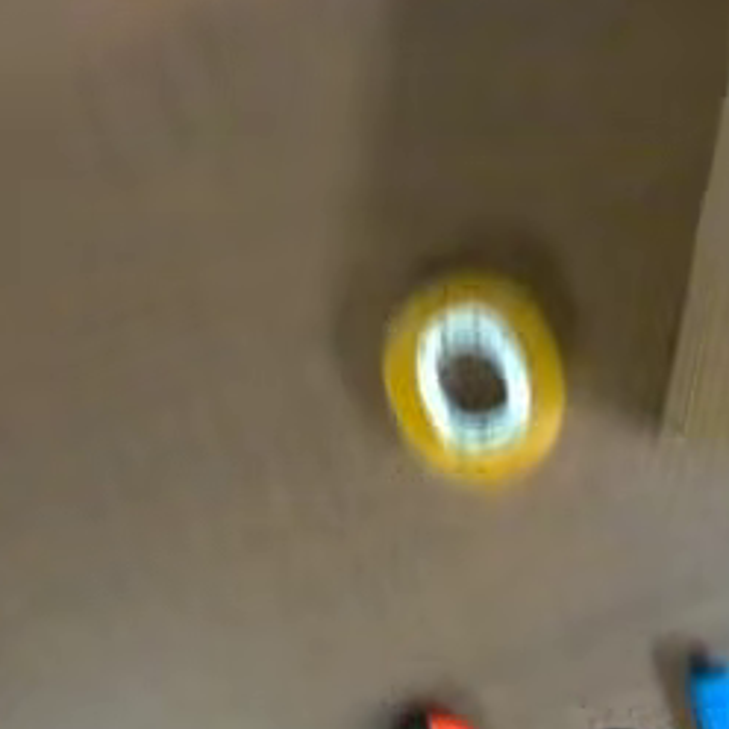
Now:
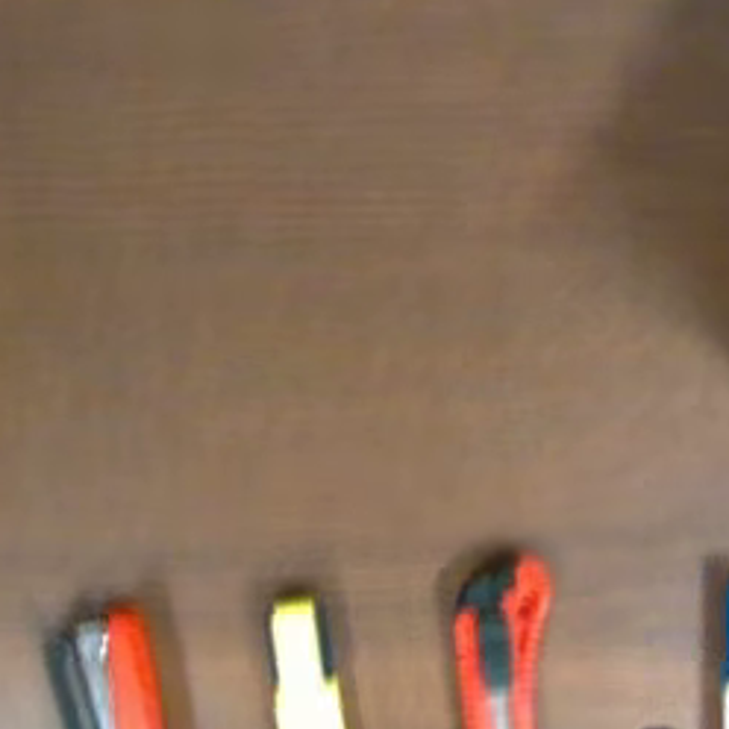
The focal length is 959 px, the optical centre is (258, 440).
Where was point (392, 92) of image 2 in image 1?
[116, 226]
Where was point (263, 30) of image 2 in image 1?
out of view
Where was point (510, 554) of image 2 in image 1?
[418, 713]
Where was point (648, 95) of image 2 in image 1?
[402, 136]
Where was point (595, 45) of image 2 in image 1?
[323, 99]
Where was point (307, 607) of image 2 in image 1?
out of view
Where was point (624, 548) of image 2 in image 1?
[552, 663]
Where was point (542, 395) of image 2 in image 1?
[398, 516]
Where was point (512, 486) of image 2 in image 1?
[399, 630]
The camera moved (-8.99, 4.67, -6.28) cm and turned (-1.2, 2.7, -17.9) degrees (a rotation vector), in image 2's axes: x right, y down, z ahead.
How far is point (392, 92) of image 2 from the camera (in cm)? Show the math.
In image 1: (116, 226)
Lens distortion: small
Corrected for the turn = (116, 226) rotated by (1.2, -2.7, 17.9) degrees = (146, 163)
Shift in x = 146 - 392 = -246 px
Pixels from centre = 146 - 258 = -112 px
Depth = (focal length * move right - pixels from centre * move ahead) / shift = (959 * (-8.99) - (-112) * (-6.28)) / (-246) = (-8621.41 - 703.36) / (-246) = -9324.77 / (-246) = 37.9 cm
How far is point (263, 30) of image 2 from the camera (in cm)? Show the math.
In image 1: out of view, so can't triangulate
Estimated depth: about 38.2 cm
